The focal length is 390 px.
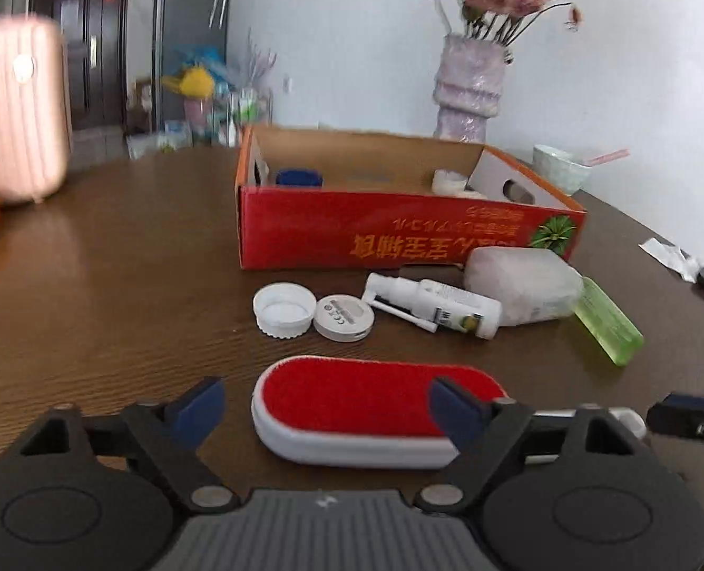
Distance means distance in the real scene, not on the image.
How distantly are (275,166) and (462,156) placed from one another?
0.259 m

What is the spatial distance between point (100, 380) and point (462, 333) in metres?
0.243

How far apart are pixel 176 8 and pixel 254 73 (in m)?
0.988

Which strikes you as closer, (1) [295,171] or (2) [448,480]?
(2) [448,480]

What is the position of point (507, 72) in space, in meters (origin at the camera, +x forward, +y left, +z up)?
(0.798, -0.381, 0.511)

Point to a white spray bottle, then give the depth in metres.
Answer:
(441, 306), 0.265 metres

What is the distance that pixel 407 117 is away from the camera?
1.181m

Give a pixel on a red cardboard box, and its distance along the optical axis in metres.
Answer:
(404, 234), 0.312 metres

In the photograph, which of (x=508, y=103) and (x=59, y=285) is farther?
(x=508, y=103)

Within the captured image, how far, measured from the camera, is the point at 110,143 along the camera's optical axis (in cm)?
326.3

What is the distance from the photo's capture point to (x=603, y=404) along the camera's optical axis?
0.746 feet

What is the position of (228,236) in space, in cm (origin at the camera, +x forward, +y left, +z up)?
(35.5, 11.5, 4.7)

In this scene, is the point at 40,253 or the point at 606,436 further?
the point at 40,253

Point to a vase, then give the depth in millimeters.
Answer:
[470,87], 640 millimeters

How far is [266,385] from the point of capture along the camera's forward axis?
0.595 feet

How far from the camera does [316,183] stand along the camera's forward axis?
440 mm

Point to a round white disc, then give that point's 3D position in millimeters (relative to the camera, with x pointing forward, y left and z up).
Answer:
(344,317), at (260, 5, -21)

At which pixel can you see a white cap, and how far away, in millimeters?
[284,311], 250 millimeters

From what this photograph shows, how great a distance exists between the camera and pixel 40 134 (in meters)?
0.335

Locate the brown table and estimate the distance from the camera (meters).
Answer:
[94, 303], 0.248 meters

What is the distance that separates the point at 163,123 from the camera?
2646mm

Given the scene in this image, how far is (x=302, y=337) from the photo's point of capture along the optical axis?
0.253m

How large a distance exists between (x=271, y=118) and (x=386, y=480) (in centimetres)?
216.8
